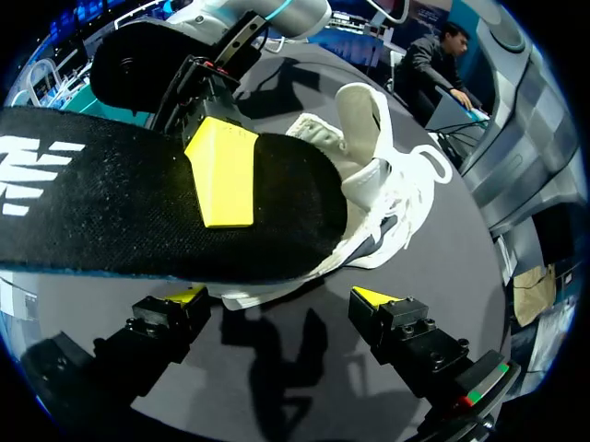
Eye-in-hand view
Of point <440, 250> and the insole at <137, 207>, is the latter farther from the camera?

no

